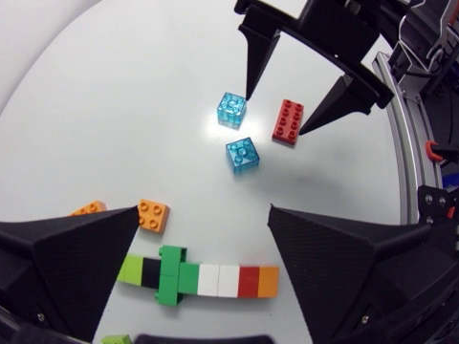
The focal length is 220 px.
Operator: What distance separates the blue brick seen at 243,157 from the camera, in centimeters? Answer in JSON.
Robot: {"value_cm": 24.4}
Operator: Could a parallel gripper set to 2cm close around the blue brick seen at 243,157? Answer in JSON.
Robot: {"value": false}
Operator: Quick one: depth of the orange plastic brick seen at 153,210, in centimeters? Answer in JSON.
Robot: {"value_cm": 22.5}
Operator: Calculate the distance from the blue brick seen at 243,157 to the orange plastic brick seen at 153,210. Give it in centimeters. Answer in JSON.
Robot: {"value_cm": 11.6}
